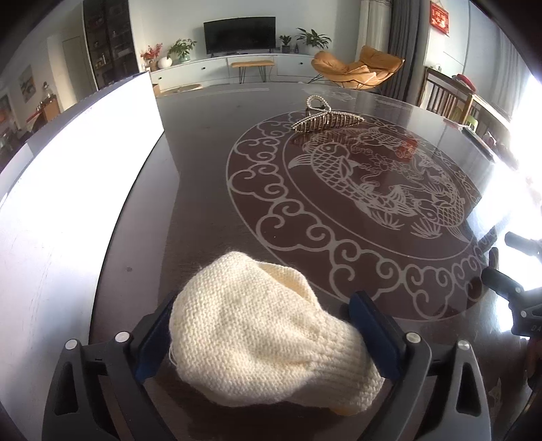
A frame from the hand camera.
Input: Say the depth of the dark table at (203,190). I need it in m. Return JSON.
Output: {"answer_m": 0.175}
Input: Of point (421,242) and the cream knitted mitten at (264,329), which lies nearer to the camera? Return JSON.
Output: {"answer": "cream knitted mitten at (264,329)"}
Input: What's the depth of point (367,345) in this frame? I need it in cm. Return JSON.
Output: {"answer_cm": 8.0}
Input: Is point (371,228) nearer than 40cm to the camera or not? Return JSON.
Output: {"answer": true}
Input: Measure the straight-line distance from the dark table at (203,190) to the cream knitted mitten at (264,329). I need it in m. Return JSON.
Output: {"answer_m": 0.137}
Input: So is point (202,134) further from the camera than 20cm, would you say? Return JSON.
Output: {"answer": true}
